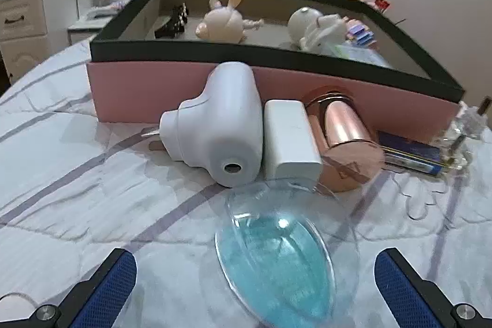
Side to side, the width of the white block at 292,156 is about 2.6 cm.
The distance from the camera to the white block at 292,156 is 13.5 cm.
